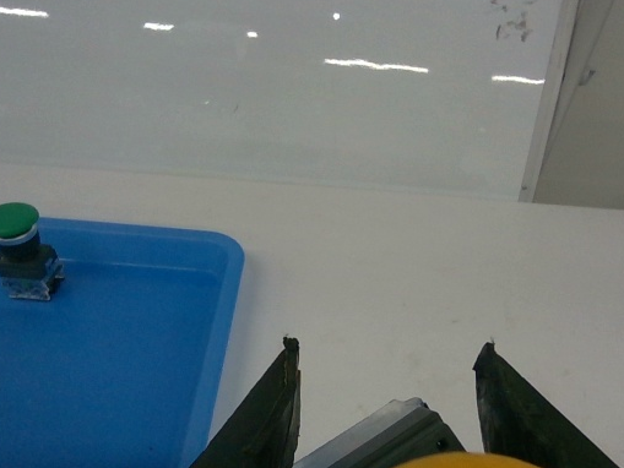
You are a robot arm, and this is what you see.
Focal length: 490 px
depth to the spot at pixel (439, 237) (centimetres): 53.2
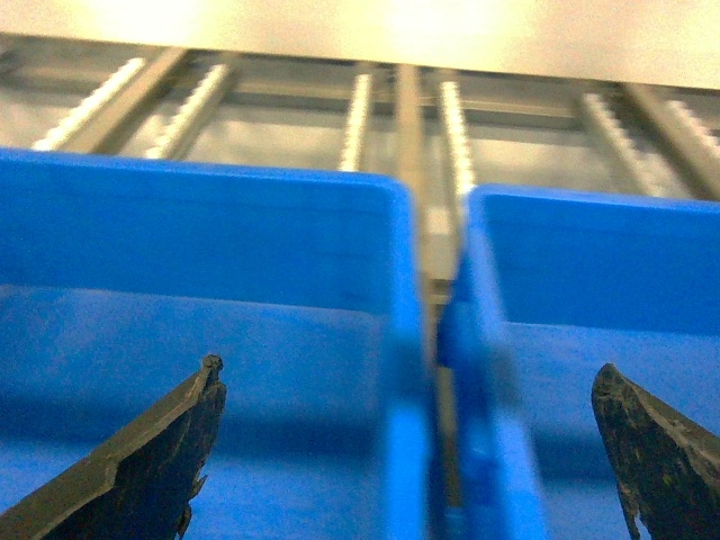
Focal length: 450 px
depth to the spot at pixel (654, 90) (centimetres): 87.5
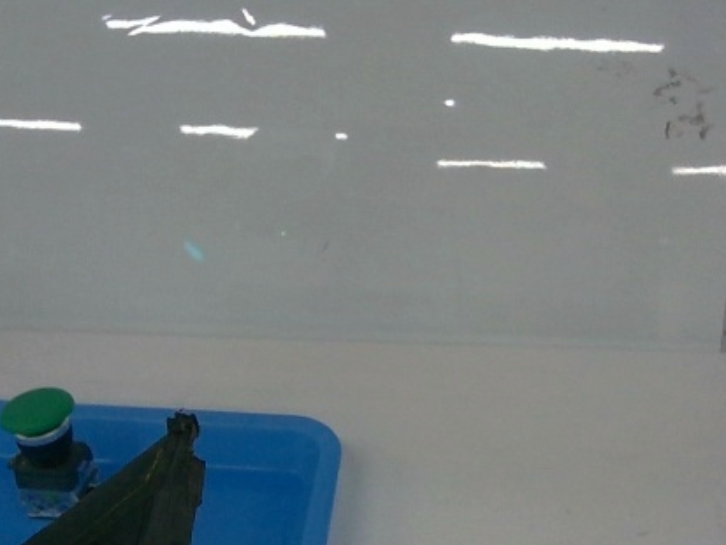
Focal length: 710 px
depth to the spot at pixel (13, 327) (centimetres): 65.6
